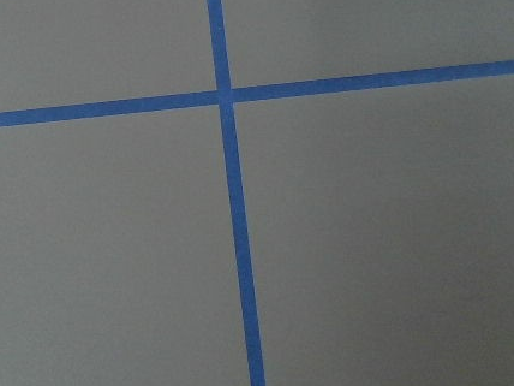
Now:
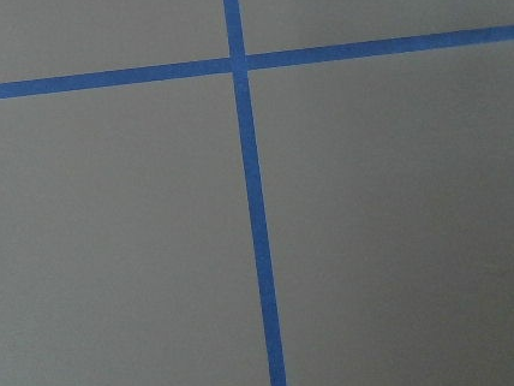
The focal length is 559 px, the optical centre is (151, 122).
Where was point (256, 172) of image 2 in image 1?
[240, 198]
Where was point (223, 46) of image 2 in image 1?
[211, 79]
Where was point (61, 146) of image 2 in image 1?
[57, 172]
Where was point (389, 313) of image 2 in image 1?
[364, 331]
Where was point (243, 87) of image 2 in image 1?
[228, 118]
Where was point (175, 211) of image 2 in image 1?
[165, 234]
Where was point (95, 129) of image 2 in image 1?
[90, 156]
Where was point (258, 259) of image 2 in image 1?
[242, 279]
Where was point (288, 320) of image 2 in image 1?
[270, 337]
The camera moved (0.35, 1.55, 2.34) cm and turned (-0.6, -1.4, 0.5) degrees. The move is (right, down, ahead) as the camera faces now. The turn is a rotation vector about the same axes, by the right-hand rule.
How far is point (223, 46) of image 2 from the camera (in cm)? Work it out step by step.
In image 1: (211, 79)
Lens distortion: small
With the camera's turn undone = (211, 79) rotated by (0.6, 1.4, -0.5) degrees = (225, 72)
Disparity in y = 72 - 46 = 26 px
Pixels from centre = 72 - 122 = -50 px
Depth = (focal length * move down - pixels from centre * move ahead) / disparity = (559 * 1.55 - (-50) * 2.34) / 26 = (866.45 - (-117)) / 26 = 983.45 / 26 = 37.8 cm
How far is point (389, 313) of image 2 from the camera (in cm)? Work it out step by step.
In image 1: (364, 331)
Lens distortion: small
With the camera's turn undone = (364, 331) rotated by (0.6, 1.4, -0.5) degrees = (381, 324)
Disparity in y = 324 - 313 = 11 px
Pixels from centre = 324 - 122 = 202 px
Depth = (focal length * move down - pixels from centre * move ahead) / disparity = (559 * 1.55 - 202 * 2.34) / 11 = (866.45 - 472.68) / 11 = 393.77 / 11 = 35.8 cm
